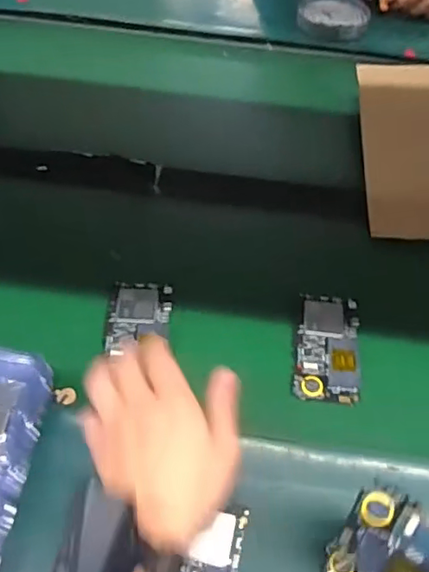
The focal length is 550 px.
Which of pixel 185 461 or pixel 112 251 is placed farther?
pixel 112 251

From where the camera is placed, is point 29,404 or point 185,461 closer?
point 185,461

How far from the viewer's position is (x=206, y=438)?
36.7 cm

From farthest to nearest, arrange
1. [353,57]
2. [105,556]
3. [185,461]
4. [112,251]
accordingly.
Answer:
[353,57]
[112,251]
[185,461]
[105,556]

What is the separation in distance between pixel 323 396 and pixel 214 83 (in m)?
0.625

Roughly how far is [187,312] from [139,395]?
21.1 cm

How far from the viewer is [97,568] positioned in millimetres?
289

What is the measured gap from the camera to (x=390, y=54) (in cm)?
85.8

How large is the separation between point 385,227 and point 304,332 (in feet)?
1.183

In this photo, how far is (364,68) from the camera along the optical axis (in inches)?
31.14

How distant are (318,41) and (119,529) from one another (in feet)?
2.663

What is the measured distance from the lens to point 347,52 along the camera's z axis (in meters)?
0.846

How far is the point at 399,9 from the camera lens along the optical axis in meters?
0.932

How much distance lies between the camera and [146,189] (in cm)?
69.0

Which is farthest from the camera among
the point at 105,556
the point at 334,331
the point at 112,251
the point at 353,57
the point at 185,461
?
the point at 353,57

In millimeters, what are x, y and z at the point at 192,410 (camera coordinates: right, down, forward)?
(-16, 88, 379)

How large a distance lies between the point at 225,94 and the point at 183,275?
0.419 m

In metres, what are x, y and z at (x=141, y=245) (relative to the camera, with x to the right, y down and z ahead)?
(-0.085, -0.046, 0.643)

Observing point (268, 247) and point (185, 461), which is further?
point (268, 247)

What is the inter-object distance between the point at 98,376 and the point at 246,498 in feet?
0.552

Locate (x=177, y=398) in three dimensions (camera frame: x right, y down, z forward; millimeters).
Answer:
(-26, 80, 381)

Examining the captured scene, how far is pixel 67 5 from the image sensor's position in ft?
4.195

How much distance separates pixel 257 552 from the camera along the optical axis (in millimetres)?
438
